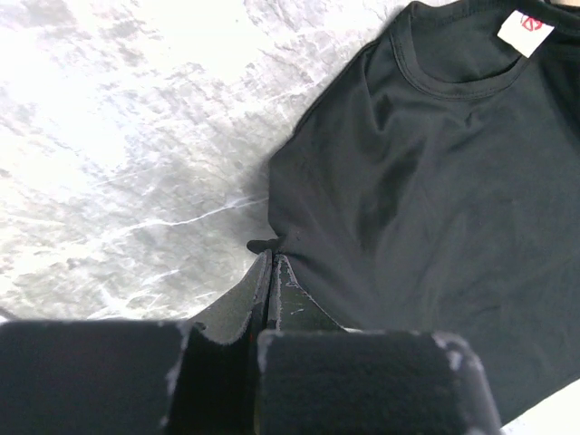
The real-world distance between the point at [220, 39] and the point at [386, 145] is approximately 145 mm.
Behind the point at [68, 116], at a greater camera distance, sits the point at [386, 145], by 68 mm.
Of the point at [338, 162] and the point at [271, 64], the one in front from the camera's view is the point at [271, 64].
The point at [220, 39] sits 222 mm from the camera.
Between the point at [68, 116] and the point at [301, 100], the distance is 150 mm.
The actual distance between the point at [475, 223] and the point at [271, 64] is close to 253 mm.
